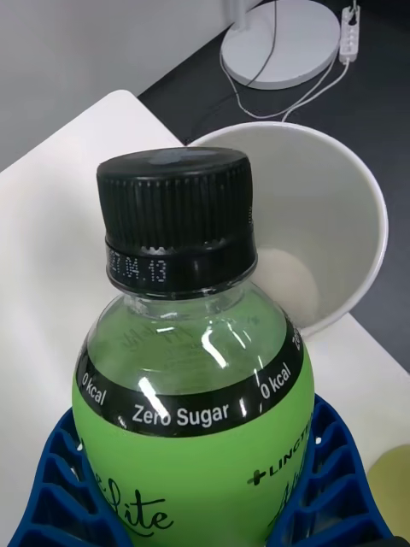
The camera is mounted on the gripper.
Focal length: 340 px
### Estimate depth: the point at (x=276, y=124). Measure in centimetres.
The point at (x=276, y=124) sits about 31.0 cm away.

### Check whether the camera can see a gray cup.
yes

